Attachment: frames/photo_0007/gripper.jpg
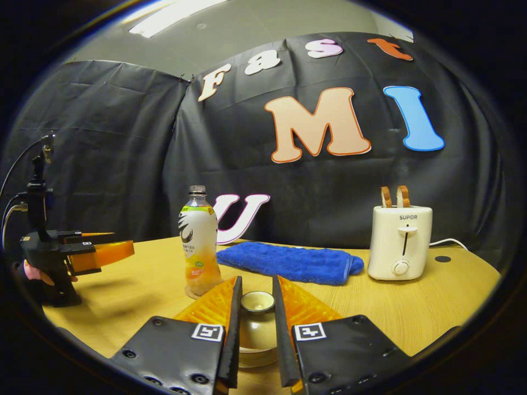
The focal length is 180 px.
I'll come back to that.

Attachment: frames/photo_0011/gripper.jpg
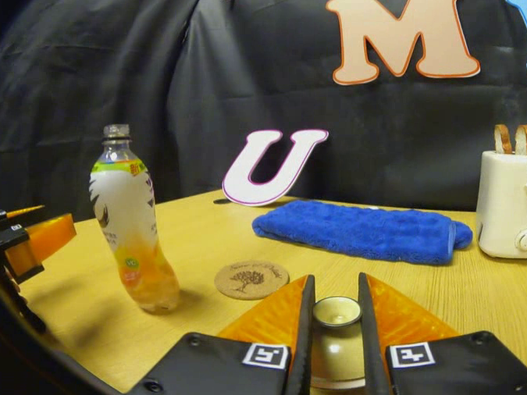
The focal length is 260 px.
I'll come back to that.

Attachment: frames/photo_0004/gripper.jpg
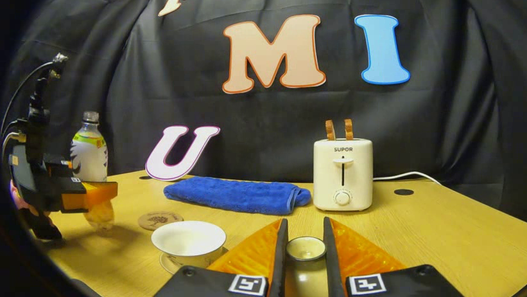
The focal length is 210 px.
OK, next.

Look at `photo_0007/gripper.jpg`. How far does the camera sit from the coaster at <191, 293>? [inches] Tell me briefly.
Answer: 10.1 inches.
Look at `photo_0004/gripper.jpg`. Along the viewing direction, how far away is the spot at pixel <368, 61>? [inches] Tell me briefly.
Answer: Looks like 22.0 inches.
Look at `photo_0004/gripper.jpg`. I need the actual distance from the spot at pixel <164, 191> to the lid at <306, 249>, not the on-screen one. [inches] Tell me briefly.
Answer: That's roughly 19.9 inches.
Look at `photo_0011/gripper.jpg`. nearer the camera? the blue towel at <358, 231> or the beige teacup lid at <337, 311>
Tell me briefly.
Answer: Closer: the beige teacup lid
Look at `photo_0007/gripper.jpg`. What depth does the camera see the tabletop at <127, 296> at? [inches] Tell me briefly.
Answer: 8.2 inches or so.
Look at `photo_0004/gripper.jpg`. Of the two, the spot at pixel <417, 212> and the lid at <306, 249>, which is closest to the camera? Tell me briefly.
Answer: The lid at <306, 249>, I think.
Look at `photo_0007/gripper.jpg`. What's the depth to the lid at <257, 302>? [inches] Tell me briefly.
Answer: I'd estimate 4.4 inches.
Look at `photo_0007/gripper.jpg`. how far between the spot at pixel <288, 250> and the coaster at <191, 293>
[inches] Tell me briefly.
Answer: About 12.4 inches apart.
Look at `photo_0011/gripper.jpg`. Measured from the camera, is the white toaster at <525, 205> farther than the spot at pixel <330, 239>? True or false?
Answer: false
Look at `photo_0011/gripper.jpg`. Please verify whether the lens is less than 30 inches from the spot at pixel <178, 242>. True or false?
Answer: true
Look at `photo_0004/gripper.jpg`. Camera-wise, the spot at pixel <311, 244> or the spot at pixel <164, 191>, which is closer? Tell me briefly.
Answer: The spot at pixel <311, 244>, it seems.
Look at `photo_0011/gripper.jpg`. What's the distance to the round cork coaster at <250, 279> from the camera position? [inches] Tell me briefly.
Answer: Estimated at 12.1 inches.
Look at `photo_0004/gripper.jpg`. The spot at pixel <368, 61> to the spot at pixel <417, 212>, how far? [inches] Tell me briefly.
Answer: approx 21.5 inches
